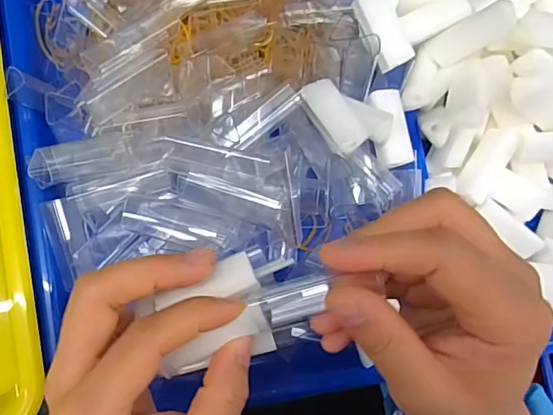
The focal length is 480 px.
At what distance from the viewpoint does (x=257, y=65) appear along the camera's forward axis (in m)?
0.329

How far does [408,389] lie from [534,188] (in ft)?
0.676

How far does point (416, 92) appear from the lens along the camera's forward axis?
0.310 meters

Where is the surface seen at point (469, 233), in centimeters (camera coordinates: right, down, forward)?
(7.1, 1.1, 19.6)

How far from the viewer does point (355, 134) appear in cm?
28.1

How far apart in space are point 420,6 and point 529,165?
122 millimetres

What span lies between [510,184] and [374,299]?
19.2 cm

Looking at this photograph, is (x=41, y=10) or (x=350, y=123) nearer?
(x=350, y=123)

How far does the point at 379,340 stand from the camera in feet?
0.611

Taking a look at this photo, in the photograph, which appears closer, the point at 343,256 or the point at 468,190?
the point at 343,256

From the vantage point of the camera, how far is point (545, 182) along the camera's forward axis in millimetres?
347

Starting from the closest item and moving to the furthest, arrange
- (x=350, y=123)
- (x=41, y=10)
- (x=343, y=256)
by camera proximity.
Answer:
(x=343, y=256) < (x=350, y=123) < (x=41, y=10)

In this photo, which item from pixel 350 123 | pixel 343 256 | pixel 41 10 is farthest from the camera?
pixel 41 10

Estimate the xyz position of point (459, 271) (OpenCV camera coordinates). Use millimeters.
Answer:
(61, 23, 177)

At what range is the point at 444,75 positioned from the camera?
32.7 centimetres

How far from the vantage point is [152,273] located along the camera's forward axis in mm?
183

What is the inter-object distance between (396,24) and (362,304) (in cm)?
18.5

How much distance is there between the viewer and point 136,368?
0.551 feet

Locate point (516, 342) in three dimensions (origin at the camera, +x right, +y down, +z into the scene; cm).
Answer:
(8.3, 4.9, 18.3)

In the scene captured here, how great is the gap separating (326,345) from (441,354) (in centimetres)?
4.6

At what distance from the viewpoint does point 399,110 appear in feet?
1.016
